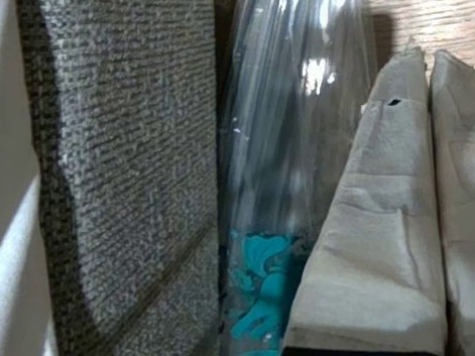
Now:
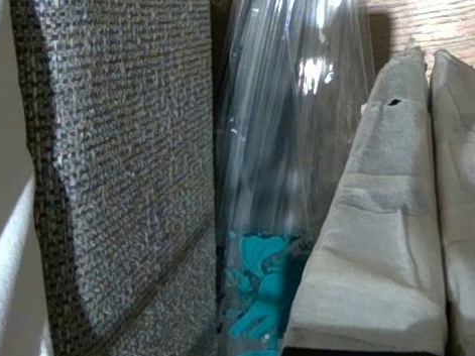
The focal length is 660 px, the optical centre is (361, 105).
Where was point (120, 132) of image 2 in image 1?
[124, 131]
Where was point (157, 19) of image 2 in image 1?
[162, 19]
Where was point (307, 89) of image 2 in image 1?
[310, 89]
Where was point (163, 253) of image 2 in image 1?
[167, 252]
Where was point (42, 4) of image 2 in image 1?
[48, 3]
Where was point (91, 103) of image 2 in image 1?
[96, 102]
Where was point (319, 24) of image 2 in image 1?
[322, 24]
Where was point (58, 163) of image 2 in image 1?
[63, 162]
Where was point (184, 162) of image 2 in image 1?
[187, 162]
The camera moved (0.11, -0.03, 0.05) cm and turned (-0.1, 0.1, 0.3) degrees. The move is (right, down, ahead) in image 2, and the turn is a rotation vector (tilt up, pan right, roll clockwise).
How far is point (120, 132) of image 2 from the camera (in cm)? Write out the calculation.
Match in image 1: (124, 131)
Lens distortion: small
Corrected for the turn = (124, 131) rotated by (0.1, -0.1, -0.3) degrees = (123, 131)
Disparity in x = 123 - 120 = 3 px, too small to triangulate
Depth by eye ≈ 28.1 cm
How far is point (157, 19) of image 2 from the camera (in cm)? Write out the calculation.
Match in image 1: (162, 19)
Lens distortion: small
Corrected for the turn = (162, 19) rotated by (0.1, -0.1, -0.3) degrees = (160, 19)
Disparity in x = 160 - 157 = 3 px, too small to triangulate
Depth by eye ≈ 32.3 cm
